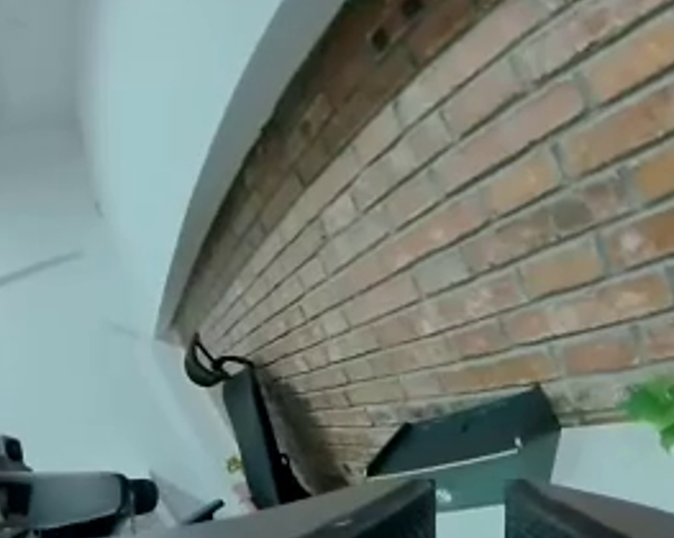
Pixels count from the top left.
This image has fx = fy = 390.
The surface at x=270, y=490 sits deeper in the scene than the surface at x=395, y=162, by 22.5in.
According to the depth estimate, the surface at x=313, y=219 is 32.7in from the camera.
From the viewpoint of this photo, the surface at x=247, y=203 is 42.4in away.
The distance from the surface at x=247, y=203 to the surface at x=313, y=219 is 12.6in.
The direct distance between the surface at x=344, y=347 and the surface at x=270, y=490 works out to 24.7in.
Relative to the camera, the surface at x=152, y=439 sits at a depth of 97.6in.
